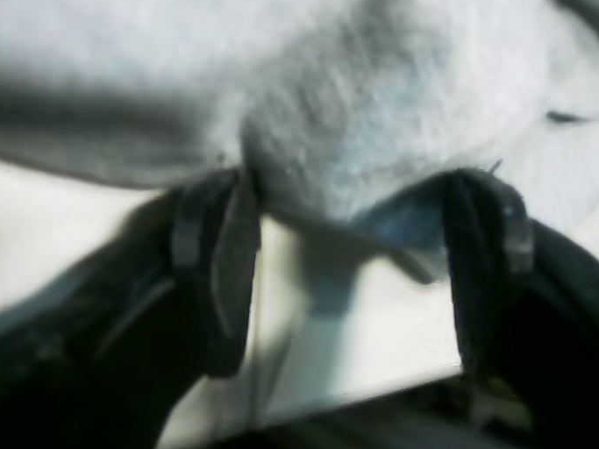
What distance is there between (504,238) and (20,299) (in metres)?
0.088

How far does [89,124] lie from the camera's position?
9.7cm

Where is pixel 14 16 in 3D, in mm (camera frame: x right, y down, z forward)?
(-47, -35, 87)

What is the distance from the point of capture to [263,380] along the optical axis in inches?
4.98

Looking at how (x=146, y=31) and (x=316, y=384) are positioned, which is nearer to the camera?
(x=146, y=31)

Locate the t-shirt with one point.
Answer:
(348,94)

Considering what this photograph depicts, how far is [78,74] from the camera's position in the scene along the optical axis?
0.297ft

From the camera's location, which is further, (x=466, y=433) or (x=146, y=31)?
(x=466, y=433)

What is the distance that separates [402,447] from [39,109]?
0.314 metres

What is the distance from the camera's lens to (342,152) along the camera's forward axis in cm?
10.8

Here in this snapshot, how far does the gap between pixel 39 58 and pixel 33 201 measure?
0.027 meters

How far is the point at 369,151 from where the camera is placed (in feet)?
0.351

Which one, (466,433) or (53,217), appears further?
(466,433)

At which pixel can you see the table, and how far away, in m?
(357, 331), 0.145 m

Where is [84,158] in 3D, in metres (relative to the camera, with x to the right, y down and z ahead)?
(-0.042, -0.013, 0.102)

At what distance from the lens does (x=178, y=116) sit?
0.100 meters

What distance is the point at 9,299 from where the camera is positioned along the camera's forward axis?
3.72 inches

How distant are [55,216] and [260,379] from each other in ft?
0.203

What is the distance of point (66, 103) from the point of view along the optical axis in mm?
93
